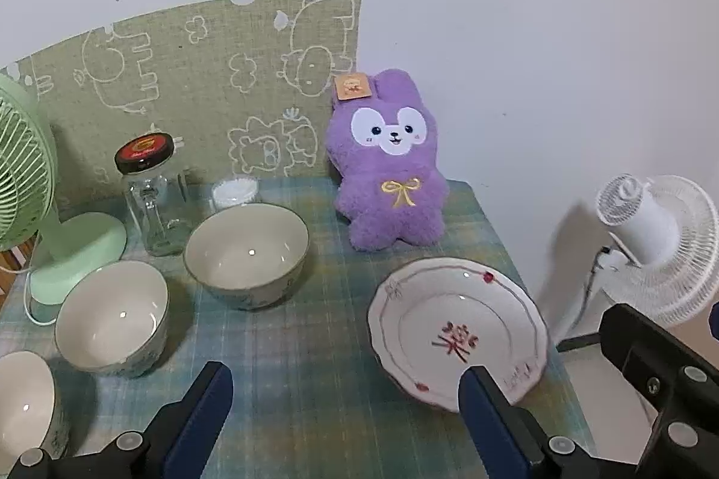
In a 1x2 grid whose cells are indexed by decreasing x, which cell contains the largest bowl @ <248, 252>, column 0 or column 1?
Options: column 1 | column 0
column 1
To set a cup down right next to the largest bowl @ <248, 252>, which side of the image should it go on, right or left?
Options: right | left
left
